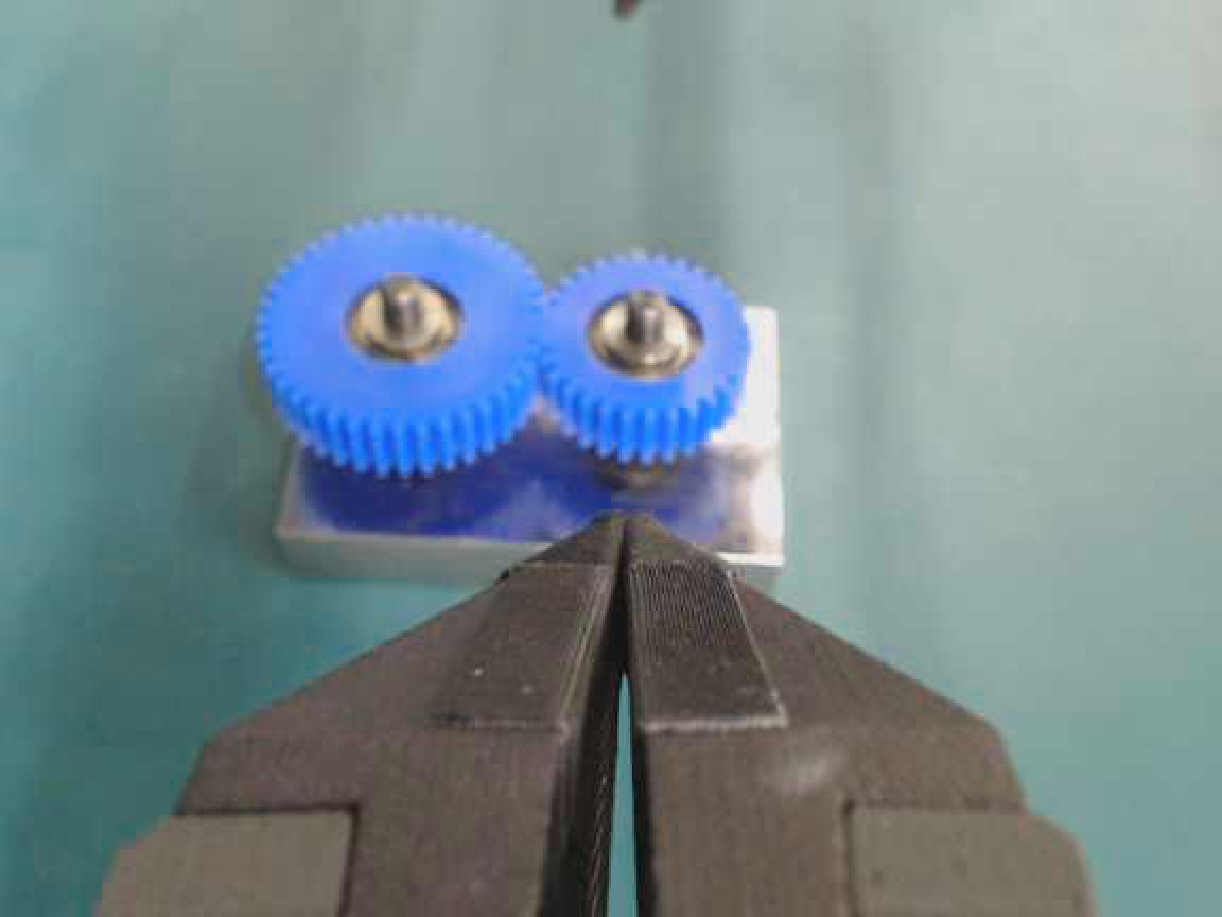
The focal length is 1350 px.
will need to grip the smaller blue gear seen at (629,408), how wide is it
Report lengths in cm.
5.8 cm wide.
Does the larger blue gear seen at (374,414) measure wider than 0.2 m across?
No
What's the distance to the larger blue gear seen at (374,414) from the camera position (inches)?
14.3 in.
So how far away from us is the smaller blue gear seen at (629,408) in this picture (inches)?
14.6 in from the camera.
